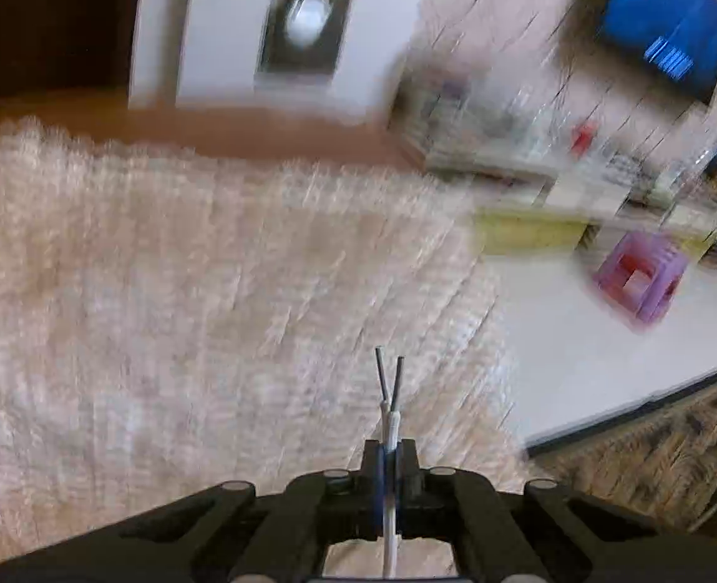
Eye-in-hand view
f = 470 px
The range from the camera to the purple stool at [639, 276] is 152.0 cm.
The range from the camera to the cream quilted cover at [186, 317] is 31.9 cm.
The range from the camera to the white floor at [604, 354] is 133.4 cm.
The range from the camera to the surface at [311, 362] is 34.0 cm.
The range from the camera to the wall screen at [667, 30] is 150.8 cm.
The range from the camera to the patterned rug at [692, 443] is 104.1 cm.
